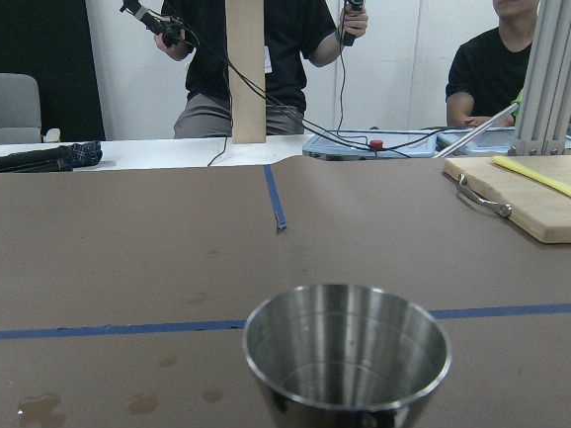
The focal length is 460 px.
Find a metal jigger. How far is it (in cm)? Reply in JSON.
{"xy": [348, 360], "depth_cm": 13.3}
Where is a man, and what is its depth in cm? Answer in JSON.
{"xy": [299, 27], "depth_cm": 153.5}
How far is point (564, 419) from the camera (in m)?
0.233
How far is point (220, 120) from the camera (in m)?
1.473
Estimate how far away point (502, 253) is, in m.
0.401
